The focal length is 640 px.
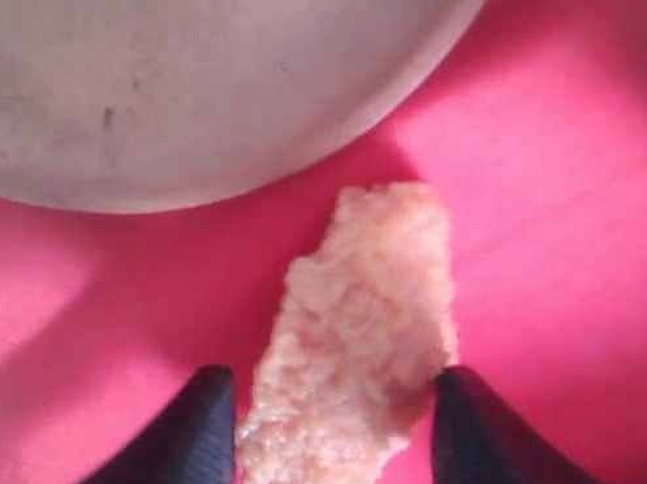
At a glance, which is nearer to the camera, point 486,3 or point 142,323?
point 486,3

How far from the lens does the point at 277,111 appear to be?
0.372ft

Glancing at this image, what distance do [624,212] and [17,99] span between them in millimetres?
115

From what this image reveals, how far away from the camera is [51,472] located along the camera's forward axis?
0.147 m

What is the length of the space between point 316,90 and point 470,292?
0.051 m

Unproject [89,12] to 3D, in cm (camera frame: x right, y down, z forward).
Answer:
(-4.2, -4.1, 11.6)

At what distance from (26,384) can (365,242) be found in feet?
0.277

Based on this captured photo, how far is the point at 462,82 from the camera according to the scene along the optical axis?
4.60 inches

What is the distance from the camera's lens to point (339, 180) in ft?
0.404

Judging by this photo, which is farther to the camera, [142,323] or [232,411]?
[142,323]

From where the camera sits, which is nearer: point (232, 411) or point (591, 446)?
point (232, 411)

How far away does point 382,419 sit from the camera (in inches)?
4.40

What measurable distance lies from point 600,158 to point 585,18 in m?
0.025

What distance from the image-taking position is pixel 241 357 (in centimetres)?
13.5

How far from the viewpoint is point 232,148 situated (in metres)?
0.115

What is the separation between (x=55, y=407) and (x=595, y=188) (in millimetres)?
121

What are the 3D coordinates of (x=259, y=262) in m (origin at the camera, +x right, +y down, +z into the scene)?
(-0.013, 0.004, 0.130)

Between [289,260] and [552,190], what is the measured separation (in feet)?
0.173

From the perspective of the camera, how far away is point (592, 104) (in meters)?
0.117

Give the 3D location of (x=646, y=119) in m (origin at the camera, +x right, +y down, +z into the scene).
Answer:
(0.059, -0.022, 0.117)

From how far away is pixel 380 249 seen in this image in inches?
4.34
